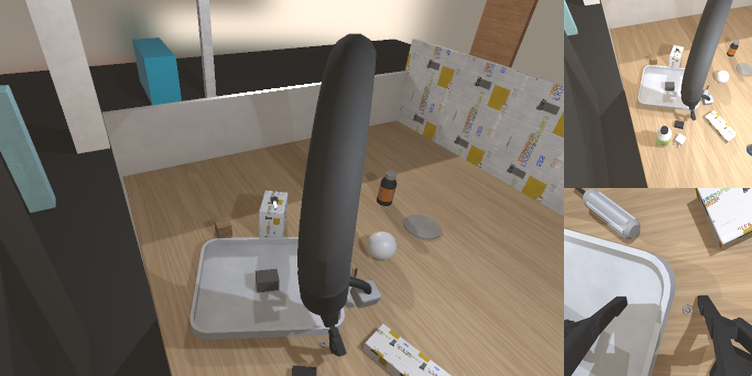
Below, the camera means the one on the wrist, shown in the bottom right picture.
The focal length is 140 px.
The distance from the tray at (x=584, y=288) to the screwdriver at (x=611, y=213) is 10.4 centimetres.
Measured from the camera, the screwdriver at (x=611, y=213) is 14.9 centimetres away.
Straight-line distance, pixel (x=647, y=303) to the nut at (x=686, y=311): 4.8 centimetres.
